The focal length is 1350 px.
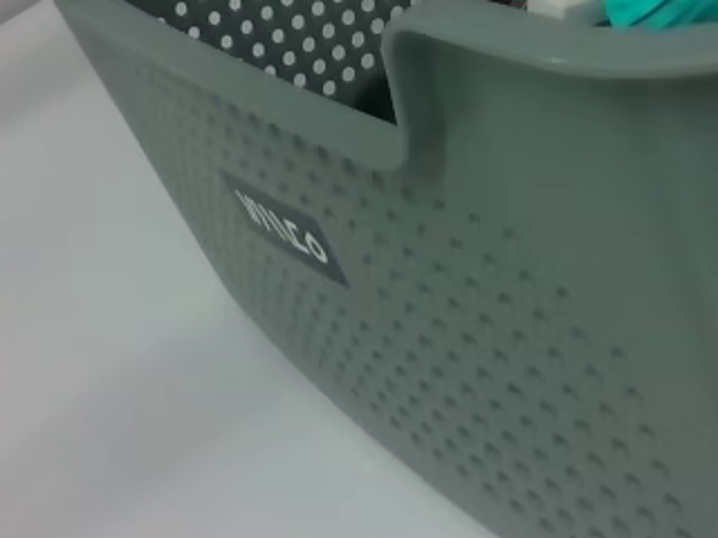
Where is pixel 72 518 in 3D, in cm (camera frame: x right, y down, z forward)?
(-9.3, 8.2, 45.8)

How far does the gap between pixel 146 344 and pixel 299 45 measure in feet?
0.42

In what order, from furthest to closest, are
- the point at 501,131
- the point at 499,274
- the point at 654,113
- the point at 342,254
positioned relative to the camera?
the point at 342,254, the point at 499,274, the point at 501,131, the point at 654,113

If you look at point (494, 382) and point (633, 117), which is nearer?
point (633, 117)

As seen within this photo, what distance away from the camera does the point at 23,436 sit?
503mm

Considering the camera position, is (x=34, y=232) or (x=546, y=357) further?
(x=34, y=232)

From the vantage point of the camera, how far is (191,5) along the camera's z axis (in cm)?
50.0

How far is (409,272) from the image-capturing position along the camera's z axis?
29.2 centimetres

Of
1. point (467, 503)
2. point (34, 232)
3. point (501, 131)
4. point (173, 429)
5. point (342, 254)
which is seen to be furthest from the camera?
point (34, 232)

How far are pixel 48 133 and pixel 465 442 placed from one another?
16.24 inches

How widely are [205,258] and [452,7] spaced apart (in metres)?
0.35

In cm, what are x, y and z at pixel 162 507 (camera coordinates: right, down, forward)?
(-6.3, 7.7, 44.5)

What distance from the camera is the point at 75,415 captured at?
0.50 meters

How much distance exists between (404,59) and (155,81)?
0.561 feet

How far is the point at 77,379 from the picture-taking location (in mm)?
517

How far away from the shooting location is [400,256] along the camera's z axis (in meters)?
0.29

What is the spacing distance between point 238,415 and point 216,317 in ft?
0.19

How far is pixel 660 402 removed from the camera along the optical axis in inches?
9.39

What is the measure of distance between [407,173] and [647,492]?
8.0cm

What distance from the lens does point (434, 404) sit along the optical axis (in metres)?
0.34

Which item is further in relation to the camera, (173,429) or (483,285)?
(173,429)

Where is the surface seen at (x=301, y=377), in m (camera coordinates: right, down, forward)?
(-0.019, 0.037, 0.467)

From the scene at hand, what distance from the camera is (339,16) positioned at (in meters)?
0.53
